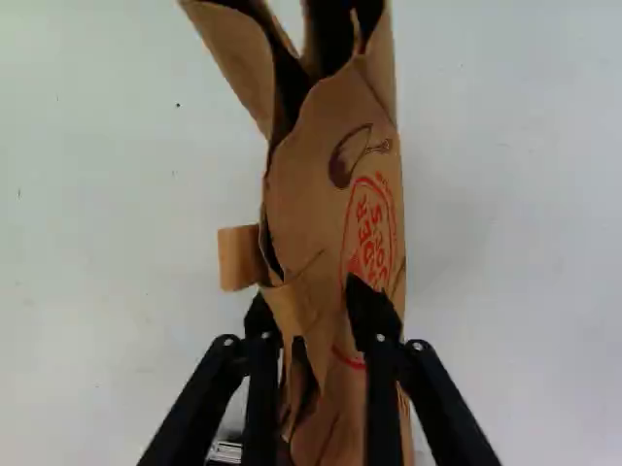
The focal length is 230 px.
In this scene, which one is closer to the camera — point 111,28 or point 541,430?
point 111,28

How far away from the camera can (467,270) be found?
0.46m

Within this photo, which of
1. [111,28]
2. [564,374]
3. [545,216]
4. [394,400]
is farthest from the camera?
[564,374]

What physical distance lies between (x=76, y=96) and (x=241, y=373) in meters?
0.56

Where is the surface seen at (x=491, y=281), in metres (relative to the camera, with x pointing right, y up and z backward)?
(0.345, -0.078, -0.464)

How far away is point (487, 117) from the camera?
1.281ft

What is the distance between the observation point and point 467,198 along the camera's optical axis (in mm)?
424

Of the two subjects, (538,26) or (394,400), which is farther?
(538,26)

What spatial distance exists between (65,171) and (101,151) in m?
0.08

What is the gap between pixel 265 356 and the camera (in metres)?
0.12

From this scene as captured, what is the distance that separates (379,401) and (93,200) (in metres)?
0.57

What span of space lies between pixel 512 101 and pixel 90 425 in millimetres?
1156

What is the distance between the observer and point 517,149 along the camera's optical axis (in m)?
0.40

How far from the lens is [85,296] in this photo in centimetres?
47.0

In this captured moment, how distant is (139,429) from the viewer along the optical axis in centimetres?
55.7

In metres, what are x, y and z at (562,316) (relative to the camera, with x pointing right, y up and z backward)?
(0.519, -0.160, -0.483)

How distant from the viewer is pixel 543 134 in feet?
1.30

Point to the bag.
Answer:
(330, 194)
